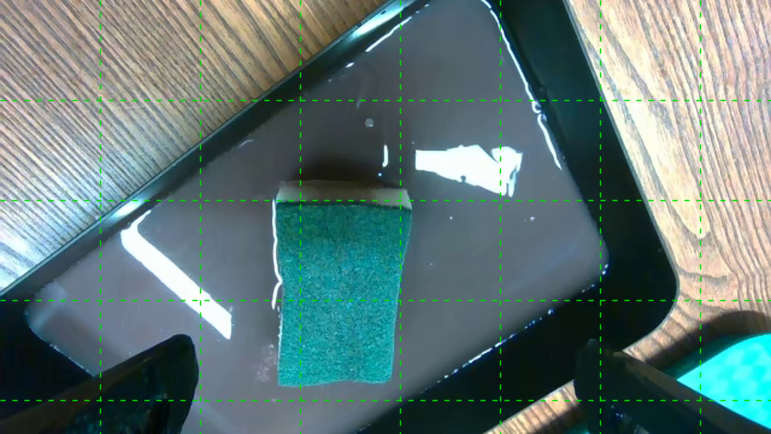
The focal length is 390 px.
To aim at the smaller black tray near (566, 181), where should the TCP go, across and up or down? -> 9.0cm to the right and 0.4cm up.
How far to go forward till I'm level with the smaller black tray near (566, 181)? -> 11.1cm.
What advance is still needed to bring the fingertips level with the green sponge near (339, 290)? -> 6.3cm.
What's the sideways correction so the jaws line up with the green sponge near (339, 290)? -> 1.8cm to the left.
